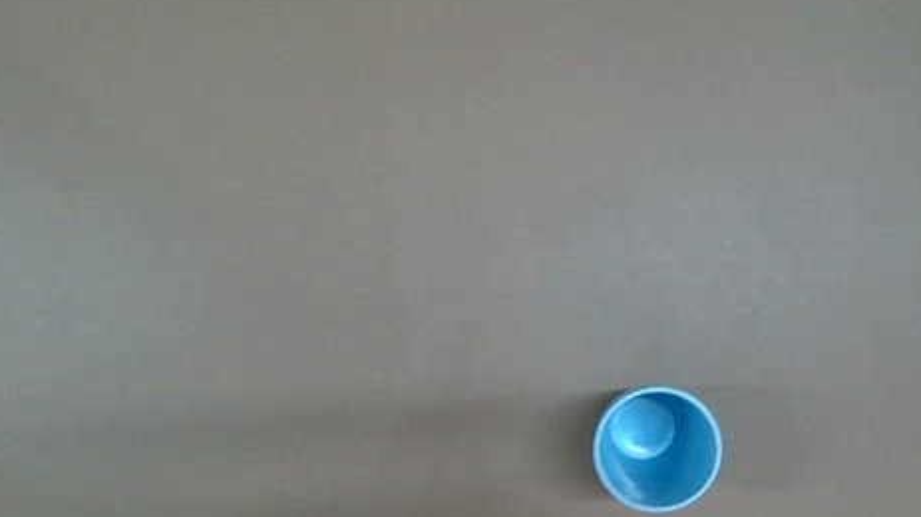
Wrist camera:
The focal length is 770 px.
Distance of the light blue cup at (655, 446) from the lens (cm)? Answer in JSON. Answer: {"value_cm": 57.9}
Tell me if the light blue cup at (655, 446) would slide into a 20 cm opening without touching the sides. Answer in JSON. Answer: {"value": true}
